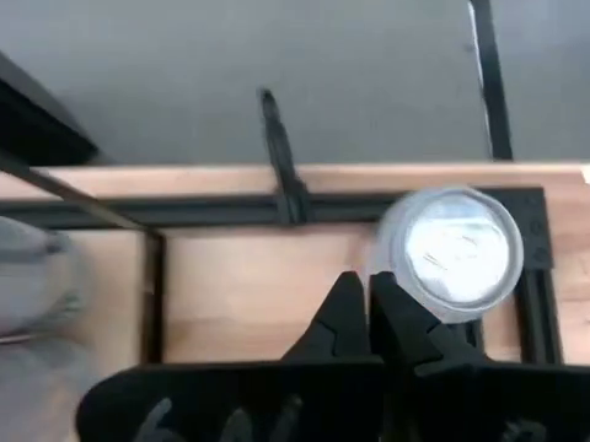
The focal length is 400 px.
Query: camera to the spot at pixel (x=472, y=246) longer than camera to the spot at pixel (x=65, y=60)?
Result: no
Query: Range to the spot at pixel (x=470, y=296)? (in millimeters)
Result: about 163mm
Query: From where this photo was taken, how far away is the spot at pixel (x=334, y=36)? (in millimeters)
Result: about 1219mm
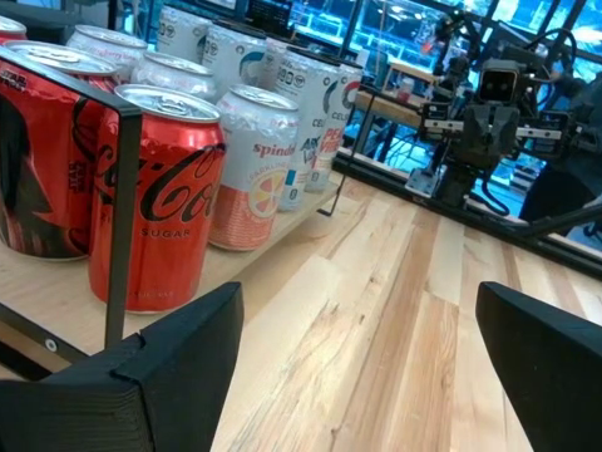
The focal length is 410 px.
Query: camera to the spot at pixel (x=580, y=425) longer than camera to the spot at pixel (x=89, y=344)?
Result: no
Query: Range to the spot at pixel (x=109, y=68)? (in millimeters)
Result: about 235mm
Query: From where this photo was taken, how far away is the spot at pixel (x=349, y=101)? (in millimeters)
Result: about 422mm
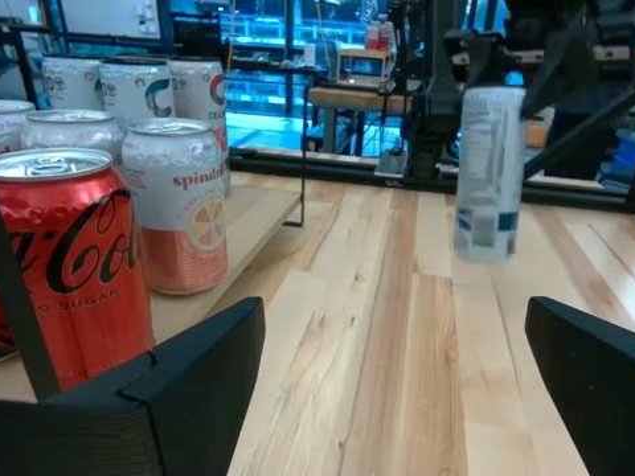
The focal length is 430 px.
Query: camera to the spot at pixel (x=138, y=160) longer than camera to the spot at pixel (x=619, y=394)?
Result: yes
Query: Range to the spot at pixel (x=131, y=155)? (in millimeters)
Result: about 294mm
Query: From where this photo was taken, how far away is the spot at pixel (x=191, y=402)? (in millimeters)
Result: about 72mm
